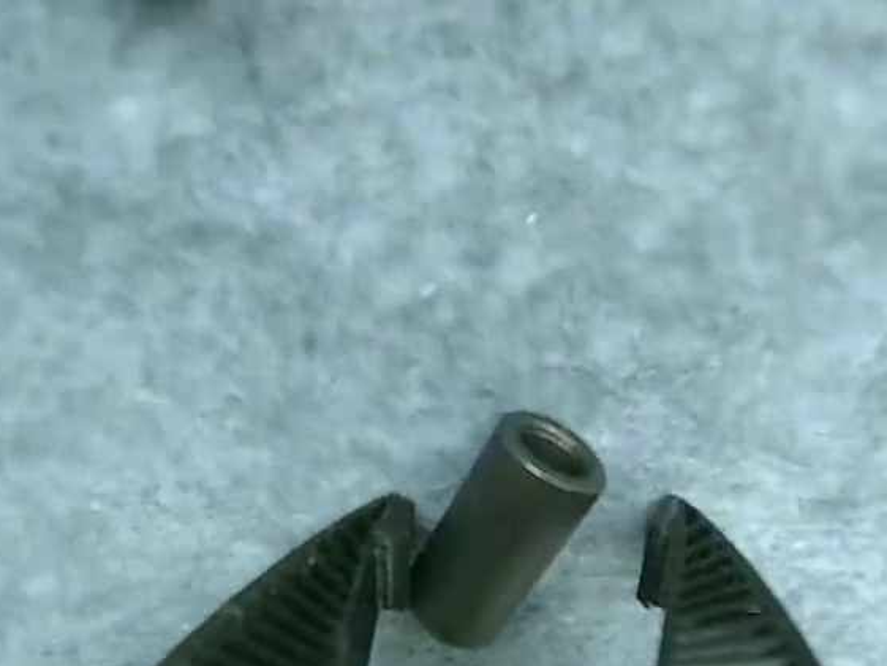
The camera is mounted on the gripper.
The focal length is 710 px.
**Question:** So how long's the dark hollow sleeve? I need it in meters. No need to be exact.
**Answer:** 0.04 m

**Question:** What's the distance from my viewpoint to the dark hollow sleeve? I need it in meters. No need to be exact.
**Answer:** 0.10 m

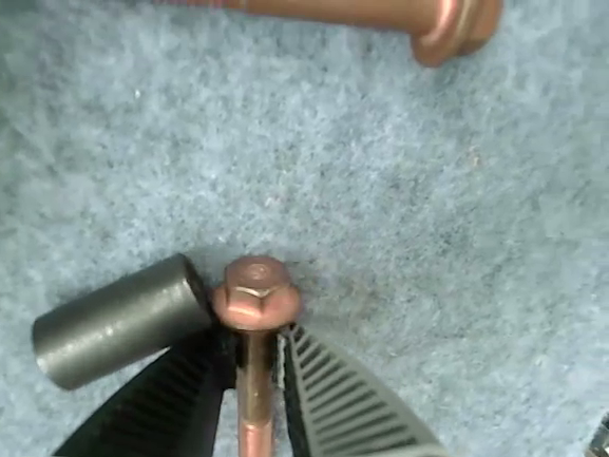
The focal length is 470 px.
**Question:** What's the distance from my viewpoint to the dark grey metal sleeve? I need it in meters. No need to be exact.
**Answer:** 0.10 m

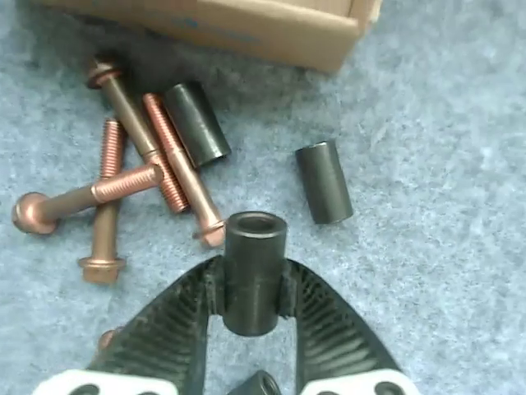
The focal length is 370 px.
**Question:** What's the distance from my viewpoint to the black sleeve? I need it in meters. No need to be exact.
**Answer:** 0.11 m

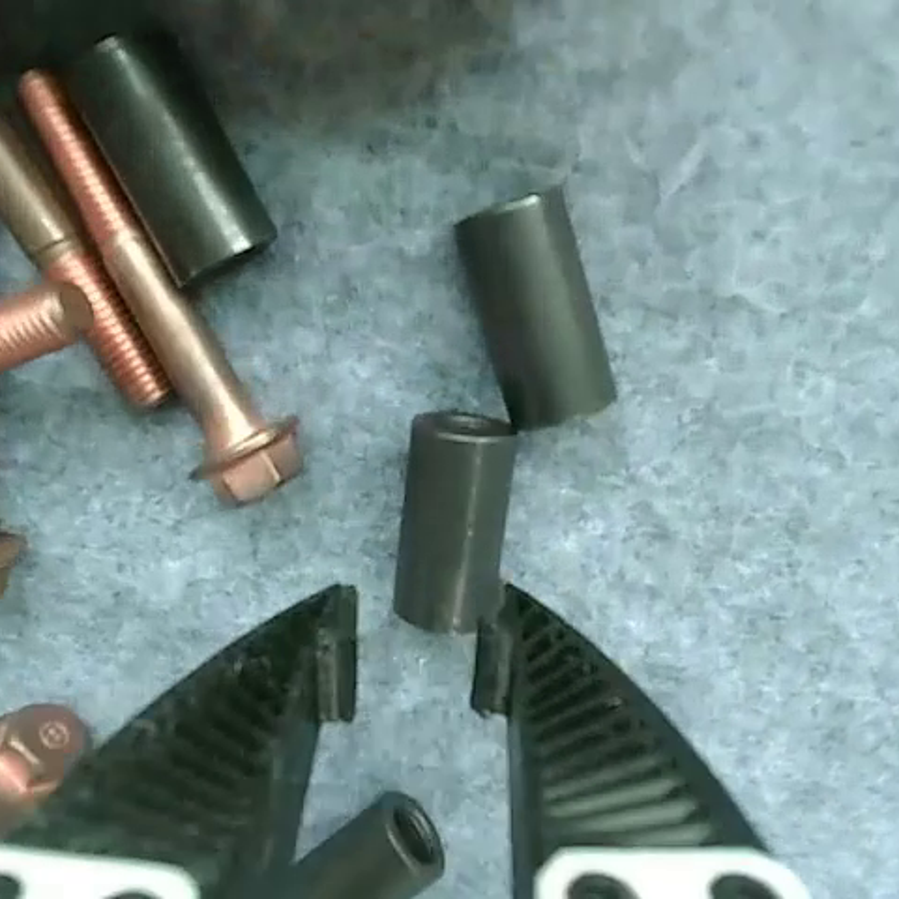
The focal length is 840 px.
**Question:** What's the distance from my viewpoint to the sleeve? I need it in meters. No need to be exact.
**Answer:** 0.13 m

